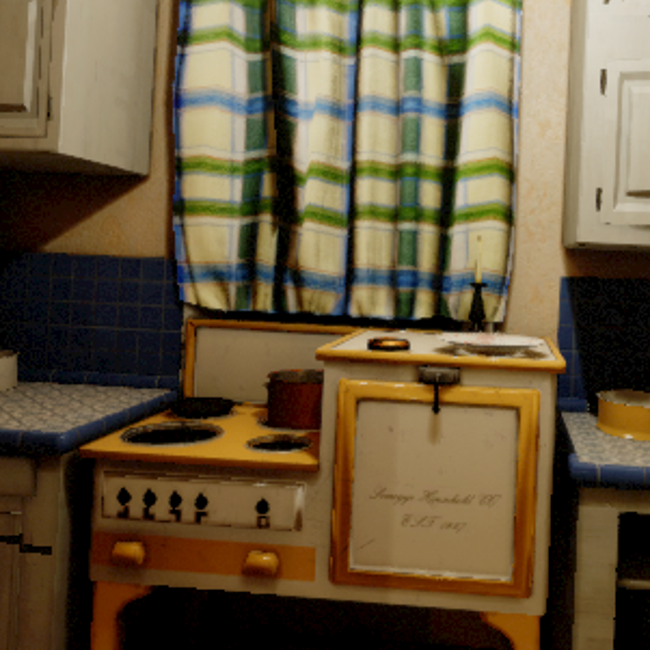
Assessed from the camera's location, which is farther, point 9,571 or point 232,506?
point 9,571

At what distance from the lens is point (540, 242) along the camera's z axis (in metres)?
2.22

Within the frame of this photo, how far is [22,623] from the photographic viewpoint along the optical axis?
79.9 inches

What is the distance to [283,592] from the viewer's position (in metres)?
1.87

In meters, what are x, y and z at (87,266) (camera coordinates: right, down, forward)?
(-0.80, -0.22, 2.61)

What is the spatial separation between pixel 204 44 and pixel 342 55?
0.47 meters

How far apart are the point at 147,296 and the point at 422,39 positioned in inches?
50.8

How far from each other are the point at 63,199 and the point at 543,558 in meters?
2.01

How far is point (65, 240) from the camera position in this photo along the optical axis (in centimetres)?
265

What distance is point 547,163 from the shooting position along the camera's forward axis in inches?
86.2

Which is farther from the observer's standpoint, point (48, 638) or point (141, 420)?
point (141, 420)

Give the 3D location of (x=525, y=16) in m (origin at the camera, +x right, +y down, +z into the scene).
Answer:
(0.68, -1.05, 2.17)

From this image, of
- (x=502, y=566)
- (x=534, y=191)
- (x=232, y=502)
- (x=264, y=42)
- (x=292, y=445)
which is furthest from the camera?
(x=264, y=42)

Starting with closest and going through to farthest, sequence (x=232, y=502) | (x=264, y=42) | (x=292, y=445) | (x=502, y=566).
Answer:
(x=502, y=566) < (x=232, y=502) < (x=292, y=445) < (x=264, y=42)

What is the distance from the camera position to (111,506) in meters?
1.95

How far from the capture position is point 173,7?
248 centimetres

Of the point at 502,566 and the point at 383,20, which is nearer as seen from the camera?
the point at 502,566

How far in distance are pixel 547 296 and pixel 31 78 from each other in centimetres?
168

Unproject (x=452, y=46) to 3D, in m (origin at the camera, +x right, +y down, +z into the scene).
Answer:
(0.42, -0.92, 2.15)

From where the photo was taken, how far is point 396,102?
226cm

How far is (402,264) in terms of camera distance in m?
2.26

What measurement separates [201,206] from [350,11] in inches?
32.8

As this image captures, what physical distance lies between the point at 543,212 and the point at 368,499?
110cm
